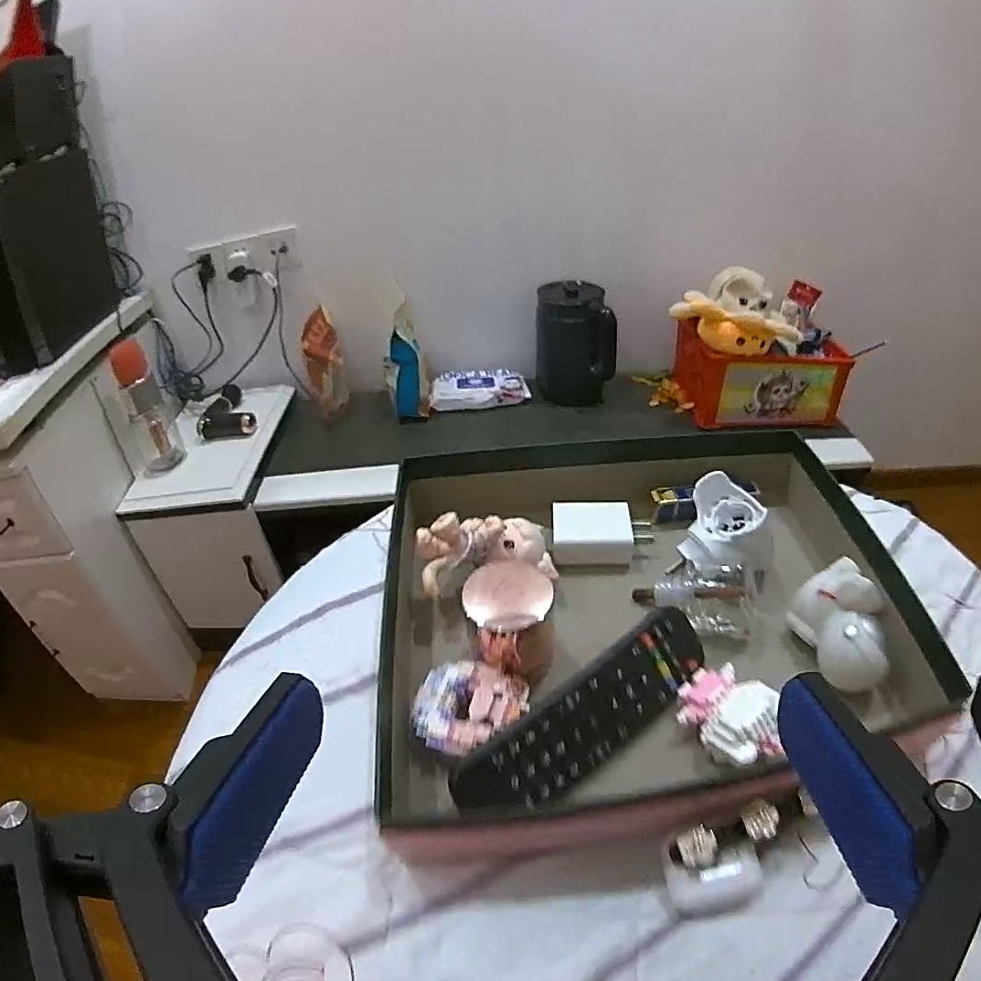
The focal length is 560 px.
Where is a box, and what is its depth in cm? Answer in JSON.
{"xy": [419, 639], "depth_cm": 31.1}
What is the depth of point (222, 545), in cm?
91.4
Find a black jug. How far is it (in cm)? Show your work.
Location: (576, 325)
Edges: (537, 342), (616, 342)
Size in the image = 616 − 537 = 79 px
Real size ≈ 15.1 cm
Depth = focal length × real size / size in the image = 560 × 15.1 / 79 = 107.0 cm
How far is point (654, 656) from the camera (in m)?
0.273
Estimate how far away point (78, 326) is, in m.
0.728
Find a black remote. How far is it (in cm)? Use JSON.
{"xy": [602, 709], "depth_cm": 25.4}
